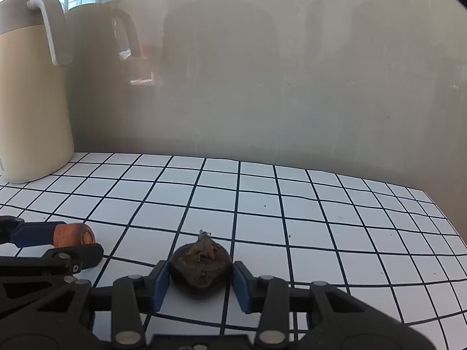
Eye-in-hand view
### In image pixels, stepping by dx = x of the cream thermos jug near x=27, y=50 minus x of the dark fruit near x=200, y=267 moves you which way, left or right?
left

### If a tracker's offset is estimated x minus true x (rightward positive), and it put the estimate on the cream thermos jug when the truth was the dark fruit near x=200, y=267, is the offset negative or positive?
negative

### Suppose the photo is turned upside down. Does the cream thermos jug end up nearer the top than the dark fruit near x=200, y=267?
no

